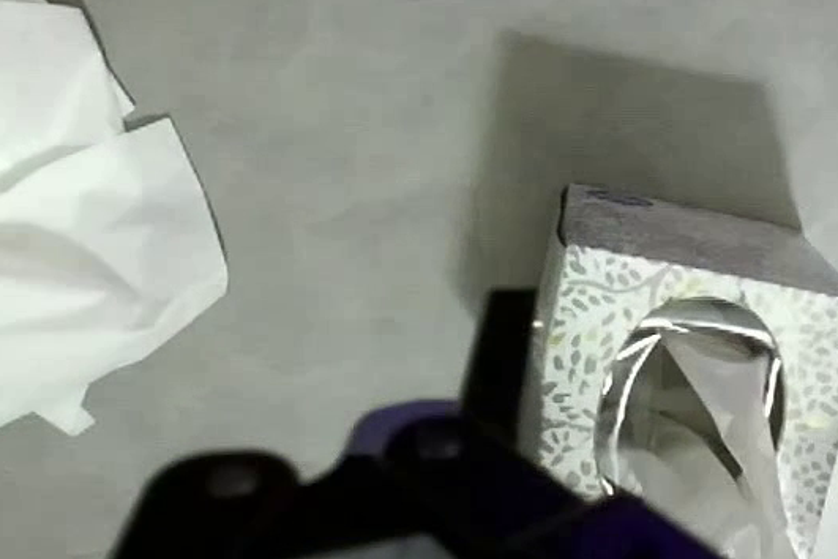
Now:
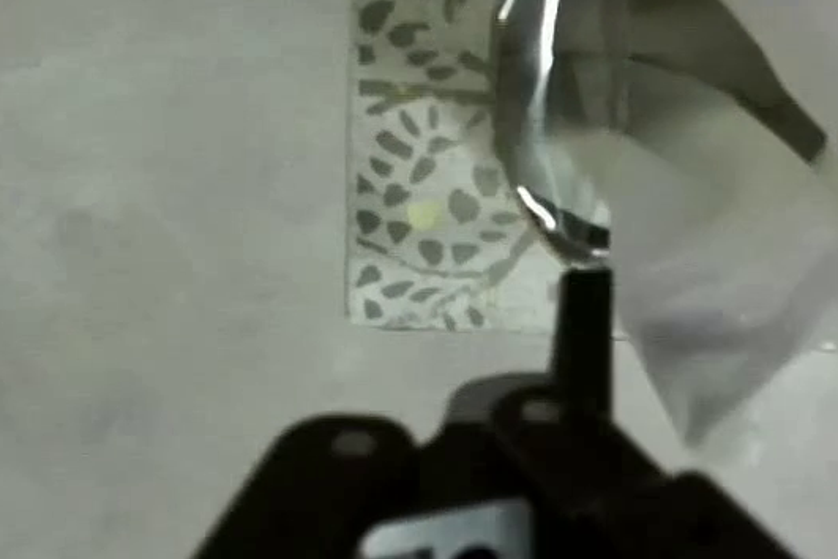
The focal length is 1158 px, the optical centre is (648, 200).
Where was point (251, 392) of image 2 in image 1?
out of view
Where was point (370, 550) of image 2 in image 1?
on the gripper
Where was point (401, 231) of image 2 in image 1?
hidden
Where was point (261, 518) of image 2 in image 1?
on the gripper
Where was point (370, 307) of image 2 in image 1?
hidden
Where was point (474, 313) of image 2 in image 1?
hidden
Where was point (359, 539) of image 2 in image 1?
on the gripper
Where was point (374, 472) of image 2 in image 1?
on the gripper
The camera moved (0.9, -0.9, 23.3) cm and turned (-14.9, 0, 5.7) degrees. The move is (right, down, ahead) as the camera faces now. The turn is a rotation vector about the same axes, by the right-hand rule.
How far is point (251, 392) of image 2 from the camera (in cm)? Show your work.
In image 1: out of view, so can't triangulate
Depth ≈ 36.6 cm
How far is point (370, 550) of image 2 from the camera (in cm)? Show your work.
In image 1: it moves with the camera, so can't triangulate
Depth ≈ 10.3 cm
